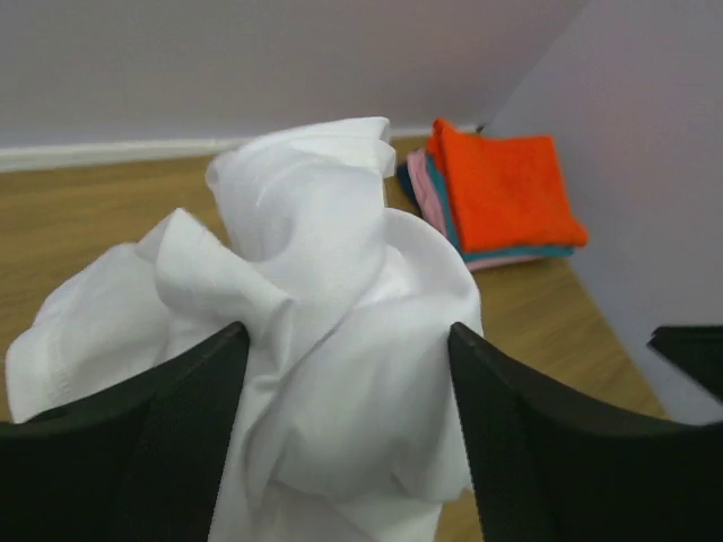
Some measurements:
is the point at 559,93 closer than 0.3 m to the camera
No
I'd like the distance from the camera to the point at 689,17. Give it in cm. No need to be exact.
Approximately 60 cm
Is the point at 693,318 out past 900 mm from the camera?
No
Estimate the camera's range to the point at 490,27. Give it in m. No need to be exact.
Approximately 0.66 m
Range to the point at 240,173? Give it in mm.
Approximately 169 mm
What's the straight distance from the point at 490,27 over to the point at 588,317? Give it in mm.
Approximately 479 mm
